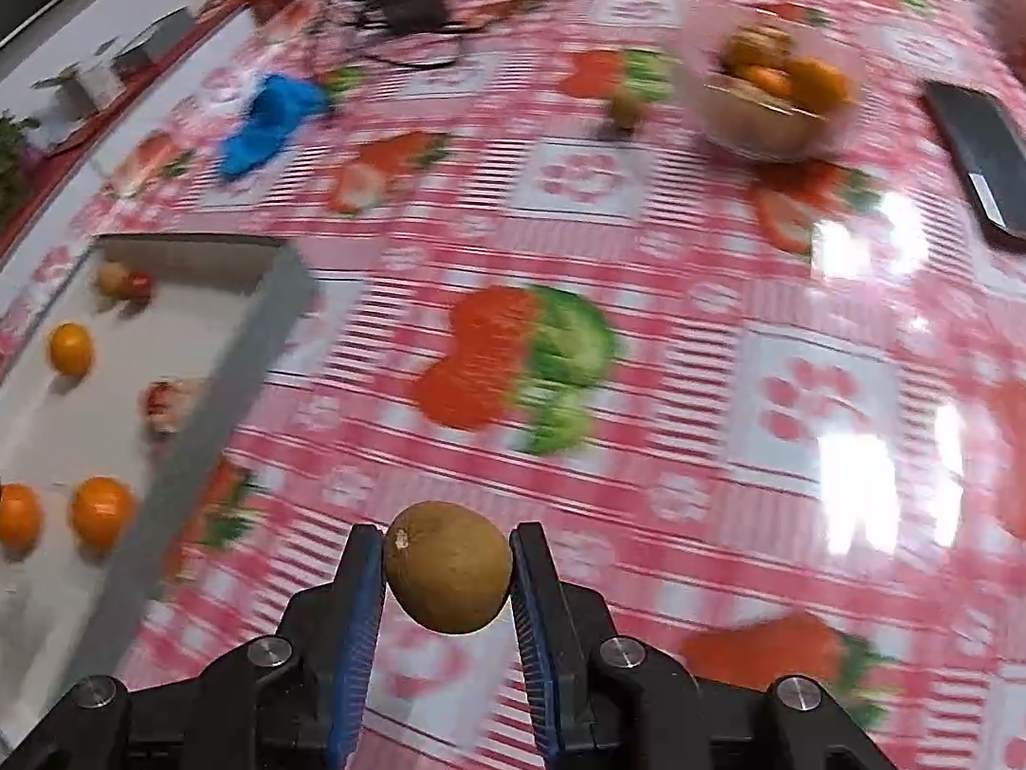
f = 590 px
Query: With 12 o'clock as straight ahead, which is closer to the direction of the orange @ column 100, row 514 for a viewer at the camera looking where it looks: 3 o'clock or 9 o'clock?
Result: 9 o'clock
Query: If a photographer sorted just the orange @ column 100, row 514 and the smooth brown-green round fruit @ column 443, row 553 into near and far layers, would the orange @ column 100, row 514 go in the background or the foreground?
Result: the background
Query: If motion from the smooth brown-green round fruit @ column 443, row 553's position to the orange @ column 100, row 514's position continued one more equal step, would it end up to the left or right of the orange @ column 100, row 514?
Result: left
